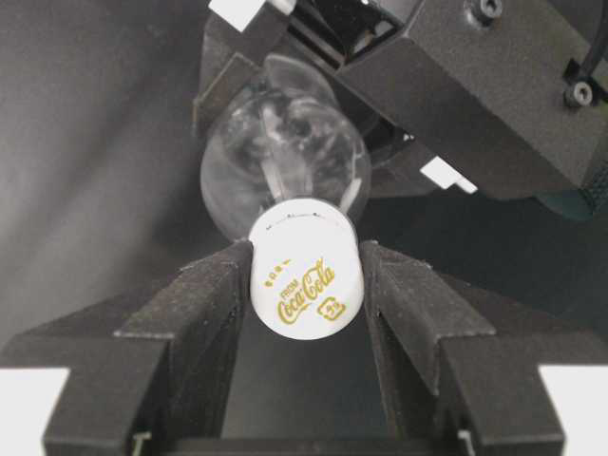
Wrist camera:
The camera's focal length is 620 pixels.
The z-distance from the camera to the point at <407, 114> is 6.8 inches.
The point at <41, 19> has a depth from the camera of 12.0 inches.
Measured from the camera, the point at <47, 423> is 3.1 inches away.
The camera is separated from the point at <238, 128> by 8.7 inches.
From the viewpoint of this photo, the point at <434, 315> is 3.8 inches away.
